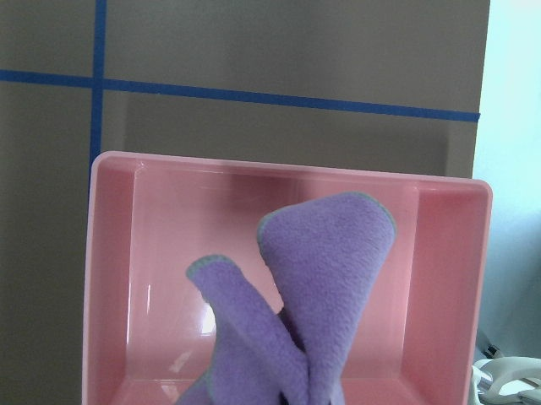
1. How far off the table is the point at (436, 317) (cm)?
4.7 centimetres
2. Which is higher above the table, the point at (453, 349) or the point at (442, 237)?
the point at (453, 349)
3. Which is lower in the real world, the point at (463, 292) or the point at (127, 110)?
the point at (127, 110)
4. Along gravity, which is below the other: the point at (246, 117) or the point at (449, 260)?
the point at (246, 117)
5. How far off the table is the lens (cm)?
40.5 centimetres
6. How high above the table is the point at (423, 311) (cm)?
2.7 centimetres
